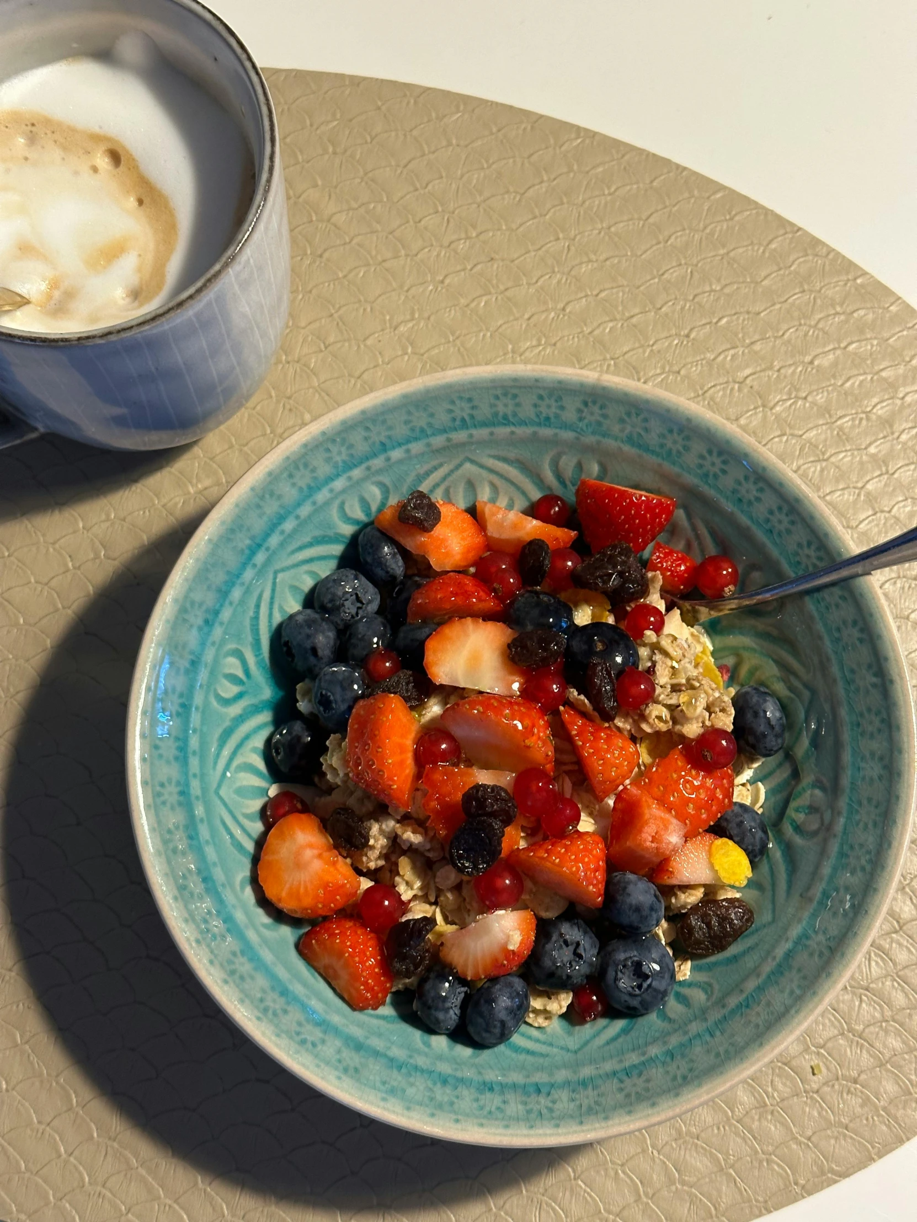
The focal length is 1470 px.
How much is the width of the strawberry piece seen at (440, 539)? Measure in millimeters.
16 millimeters.
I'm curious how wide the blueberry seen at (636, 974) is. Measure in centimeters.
1.7 centimeters.
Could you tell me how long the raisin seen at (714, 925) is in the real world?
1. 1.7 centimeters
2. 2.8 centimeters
1
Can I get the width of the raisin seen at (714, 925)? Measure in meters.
0.012 meters.
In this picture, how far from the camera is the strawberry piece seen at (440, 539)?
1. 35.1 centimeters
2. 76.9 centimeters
1
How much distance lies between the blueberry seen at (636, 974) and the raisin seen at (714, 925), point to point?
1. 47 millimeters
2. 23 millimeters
2
